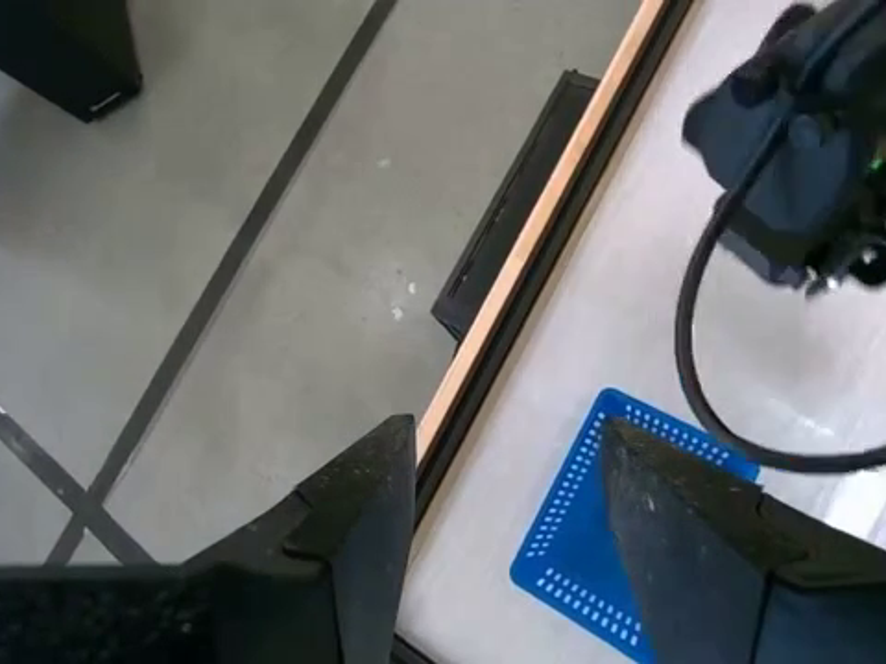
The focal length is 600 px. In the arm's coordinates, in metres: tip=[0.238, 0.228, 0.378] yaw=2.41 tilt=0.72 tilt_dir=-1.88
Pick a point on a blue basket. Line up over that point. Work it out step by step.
Blue basket: pixel (567, 569)
Spot straight below the gripper: (642, 501)
Offset right in the image ~ -0.058 m
Offset up in the image ~ -0.048 m
Image right, in the arm's axes = (cos(yaw), sin(yaw)) = (cos(2.41), sin(2.41)) = (-0.744, 0.668)
Image up, in the arm's axes = (-sin(yaw), cos(yaw)) = (-0.668, -0.744)
Move = offset right * image right + offset up * image up = -0.058 * (-0.744, 0.668) + (-0.048) * (-0.668, -0.744) = (0.075, -0.003) m
Target = tip + move = (0.238, 0.228) + (0.075, -0.003) = (0.313, 0.225) m
Length of the move = sqrt(0.075**2 + (-0.003)**2) = 0.075 m
Lined up before the move (within 0.02 m)? 0.075 >= 0.02, so no
